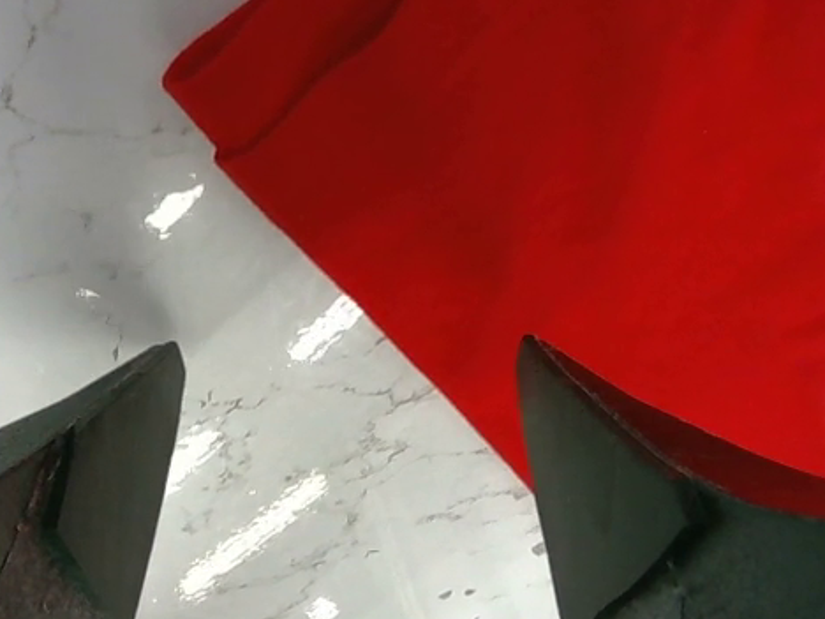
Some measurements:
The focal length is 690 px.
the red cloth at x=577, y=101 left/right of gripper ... right
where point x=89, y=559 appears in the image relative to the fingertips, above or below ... below
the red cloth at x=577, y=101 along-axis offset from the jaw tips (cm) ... 3.7
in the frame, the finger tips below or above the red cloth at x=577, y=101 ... below
